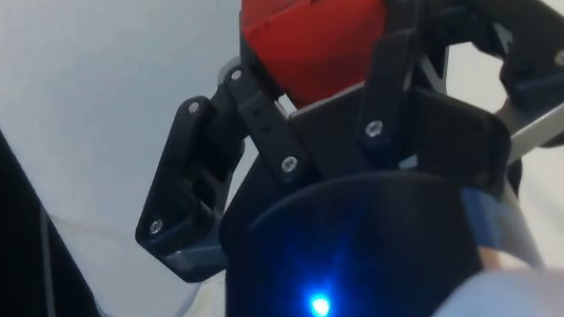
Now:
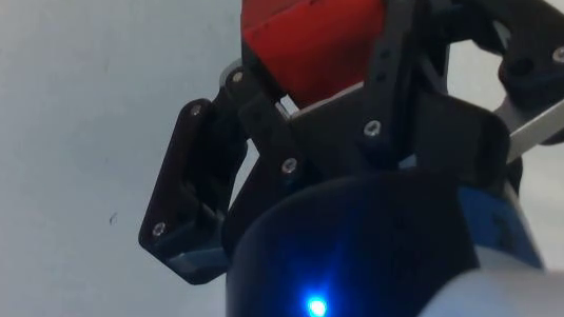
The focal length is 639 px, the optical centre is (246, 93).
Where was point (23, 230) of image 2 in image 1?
[147, 74]
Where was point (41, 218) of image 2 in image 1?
[172, 65]
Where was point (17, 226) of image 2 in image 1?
[142, 68]
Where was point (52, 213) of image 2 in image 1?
[186, 62]
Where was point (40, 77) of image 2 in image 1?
out of view
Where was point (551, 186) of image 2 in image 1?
out of view
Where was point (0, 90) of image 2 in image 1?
out of view
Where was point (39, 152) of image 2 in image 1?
out of view
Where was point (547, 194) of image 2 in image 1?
out of view
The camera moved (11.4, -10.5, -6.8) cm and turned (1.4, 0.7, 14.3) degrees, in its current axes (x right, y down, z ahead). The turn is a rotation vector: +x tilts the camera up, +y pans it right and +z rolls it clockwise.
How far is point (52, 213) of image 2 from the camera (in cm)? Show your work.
Match in image 1: (186, 62)
Lens distortion: small
Corrected for the turn = (186, 62) rotated by (-1.4, -0.7, -14.3) degrees = (174, 94)
Disparity in x = 174 − 52 = 122 px
Pixels from centre = 174 − 246 = -72 px
Depth = (focal length × move right − pixels from centre × move ahead) / disparity = (639 × 11.4 − (-72) × (-6.8)) / 122 = (7284.6 − 489.6) / 122 = 6795 / 122 = 55.7 cm
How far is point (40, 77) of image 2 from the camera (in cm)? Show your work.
Match in image 1: out of view, so can't triangulate
Depth by eye ≈ 47.1 cm
